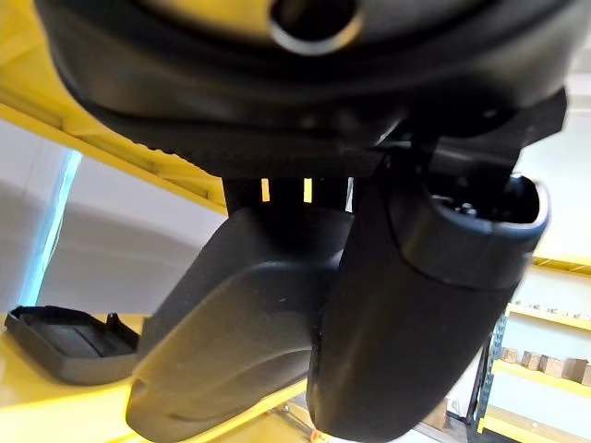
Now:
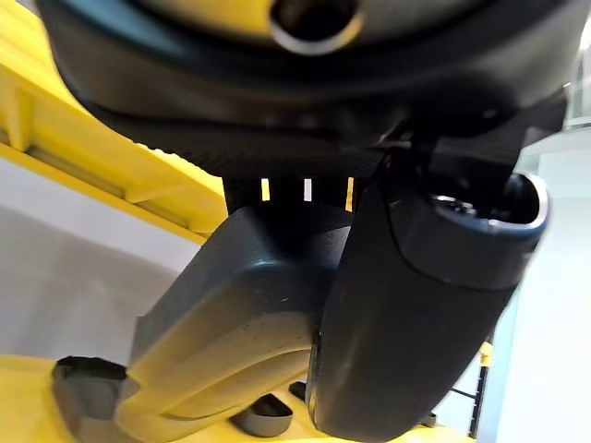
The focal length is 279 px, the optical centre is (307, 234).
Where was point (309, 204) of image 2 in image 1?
moved
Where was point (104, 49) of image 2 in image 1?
on the gripper
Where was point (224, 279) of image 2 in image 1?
on the gripper
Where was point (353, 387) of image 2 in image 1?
on the gripper
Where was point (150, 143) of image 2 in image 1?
on the gripper
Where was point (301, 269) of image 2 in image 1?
moved
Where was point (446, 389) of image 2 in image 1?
on the gripper
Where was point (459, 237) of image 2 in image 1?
on the gripper
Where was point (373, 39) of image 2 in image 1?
on the gripper
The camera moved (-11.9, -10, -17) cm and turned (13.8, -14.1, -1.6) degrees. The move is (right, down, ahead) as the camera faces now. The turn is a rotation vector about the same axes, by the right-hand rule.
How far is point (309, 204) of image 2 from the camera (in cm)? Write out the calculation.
Same point in image 1: it moved, so can't triangulate
Depth ≈ 11.2 cm
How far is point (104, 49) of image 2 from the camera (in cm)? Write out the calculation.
Same point in image 1: it moves with the camera, so can't triangulate
Depth ≈ 4.9 cm
